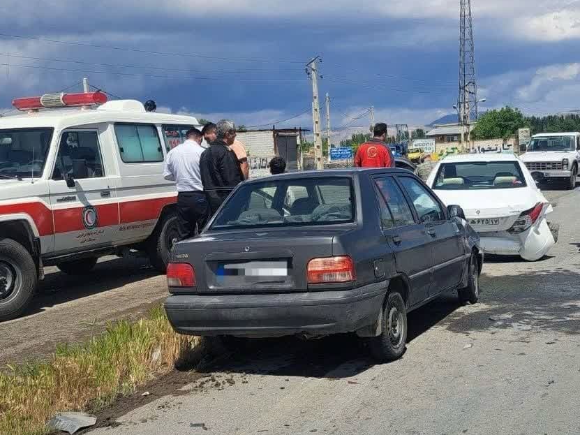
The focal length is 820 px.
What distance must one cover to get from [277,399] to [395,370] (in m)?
1.05

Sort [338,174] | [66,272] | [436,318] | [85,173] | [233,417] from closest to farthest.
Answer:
[233,417] < [338,174] < [436,318] < [85,173] < [66,272]

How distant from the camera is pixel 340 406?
5386 mm

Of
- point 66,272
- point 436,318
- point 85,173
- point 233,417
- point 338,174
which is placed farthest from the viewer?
point 66,272

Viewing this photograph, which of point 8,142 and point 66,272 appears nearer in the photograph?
point 8,142

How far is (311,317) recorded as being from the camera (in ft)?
19.2

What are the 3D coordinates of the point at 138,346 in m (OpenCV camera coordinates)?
(-1.16, 1.00, 6.43)

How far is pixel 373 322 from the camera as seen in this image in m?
6.09

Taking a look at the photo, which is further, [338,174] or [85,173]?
[85,173]

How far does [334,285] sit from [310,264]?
0.23 metres

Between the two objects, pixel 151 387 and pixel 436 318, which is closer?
pixel 151 387

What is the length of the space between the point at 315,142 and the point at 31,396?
42195 mm

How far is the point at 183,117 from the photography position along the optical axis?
1209 centimetres

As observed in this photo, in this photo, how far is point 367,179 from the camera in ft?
22.2

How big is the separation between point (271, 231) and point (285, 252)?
0.43m

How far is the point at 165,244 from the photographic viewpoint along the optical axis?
11.1 metres

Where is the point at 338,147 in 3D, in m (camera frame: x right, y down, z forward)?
(2.85, -4.07, 47.90)

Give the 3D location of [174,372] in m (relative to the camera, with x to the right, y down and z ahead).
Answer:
(-0.91, 1.22, 6.57)

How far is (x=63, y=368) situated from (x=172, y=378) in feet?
2.92

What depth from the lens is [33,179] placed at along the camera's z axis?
9.25 m

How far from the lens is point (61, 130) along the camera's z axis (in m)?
9.69

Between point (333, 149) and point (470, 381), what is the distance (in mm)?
41226

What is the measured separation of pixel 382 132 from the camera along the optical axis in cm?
1173
